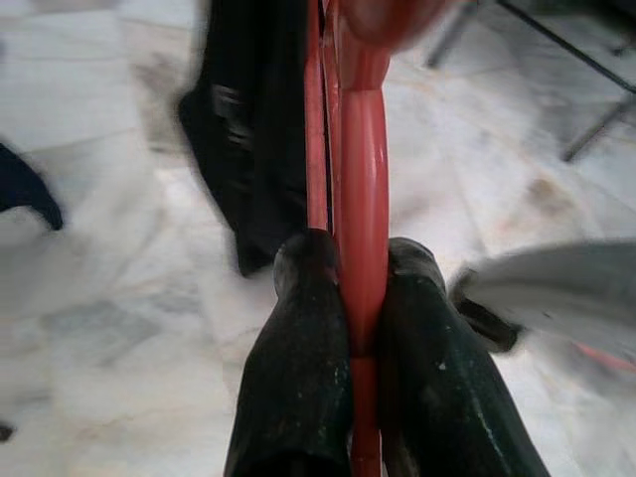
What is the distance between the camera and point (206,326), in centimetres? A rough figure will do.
74 cm

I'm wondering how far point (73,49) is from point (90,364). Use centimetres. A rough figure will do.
66 cm

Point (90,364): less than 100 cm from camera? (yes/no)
yes

